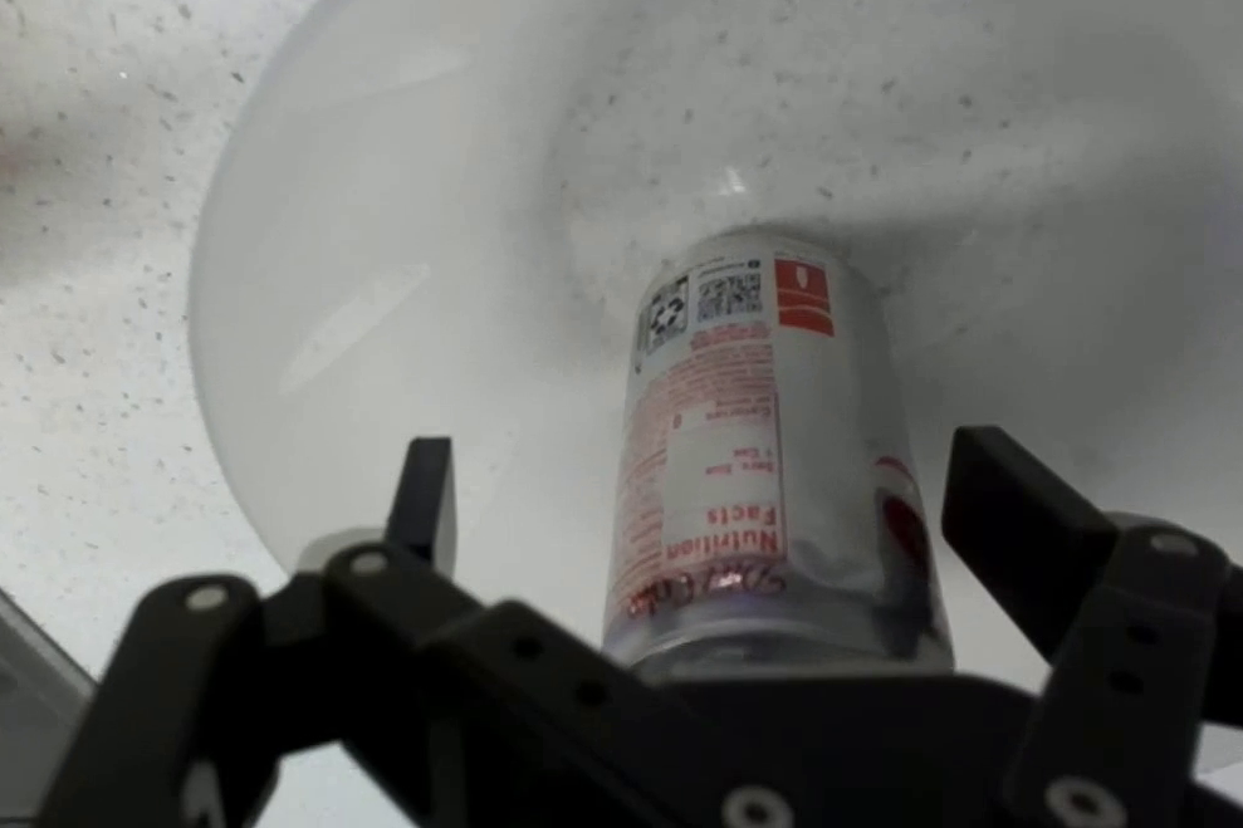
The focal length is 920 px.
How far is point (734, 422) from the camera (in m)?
0.166
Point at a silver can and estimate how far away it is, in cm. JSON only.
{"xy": [774, 581], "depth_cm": 13.9}
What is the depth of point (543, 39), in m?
0.198
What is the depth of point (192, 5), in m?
0.209
